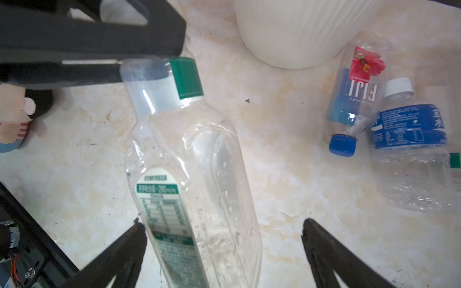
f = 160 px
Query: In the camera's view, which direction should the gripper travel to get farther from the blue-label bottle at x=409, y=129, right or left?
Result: left
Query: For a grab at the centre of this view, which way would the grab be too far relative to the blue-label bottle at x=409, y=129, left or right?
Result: left
